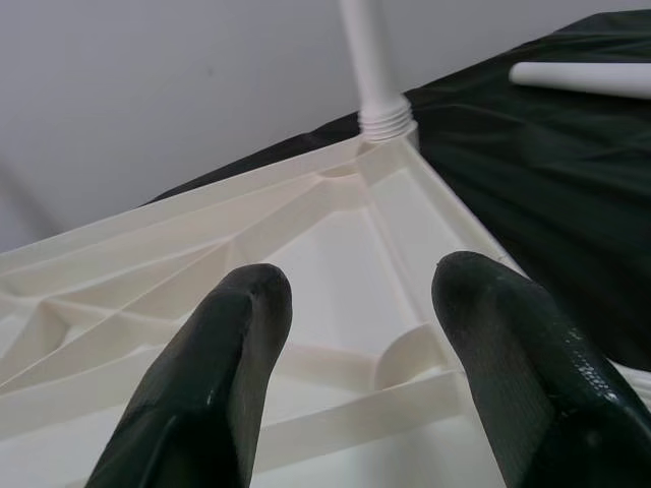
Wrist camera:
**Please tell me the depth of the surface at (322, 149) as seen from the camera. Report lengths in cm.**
37.0cm

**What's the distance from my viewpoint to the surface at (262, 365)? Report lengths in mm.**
77mm

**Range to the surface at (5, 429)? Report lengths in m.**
0.202m

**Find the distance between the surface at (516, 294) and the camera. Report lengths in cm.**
7.4cm

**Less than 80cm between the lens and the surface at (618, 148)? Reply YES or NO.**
YES

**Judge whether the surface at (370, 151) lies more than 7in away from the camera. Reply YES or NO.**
YES

